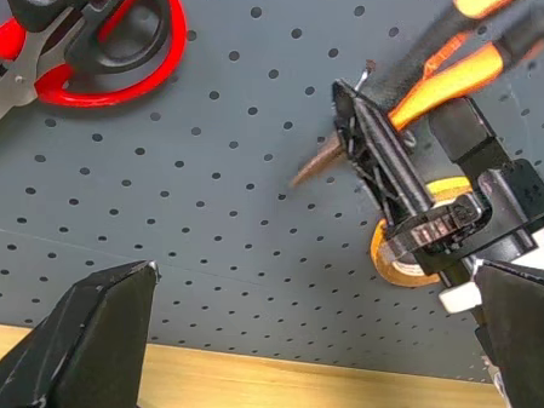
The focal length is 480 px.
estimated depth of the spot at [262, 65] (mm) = 260
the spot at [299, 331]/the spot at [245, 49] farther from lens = spot at [299, 331]
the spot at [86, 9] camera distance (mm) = 204
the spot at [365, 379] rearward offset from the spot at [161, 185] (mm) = 183
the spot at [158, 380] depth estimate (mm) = 369
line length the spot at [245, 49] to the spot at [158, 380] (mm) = 260
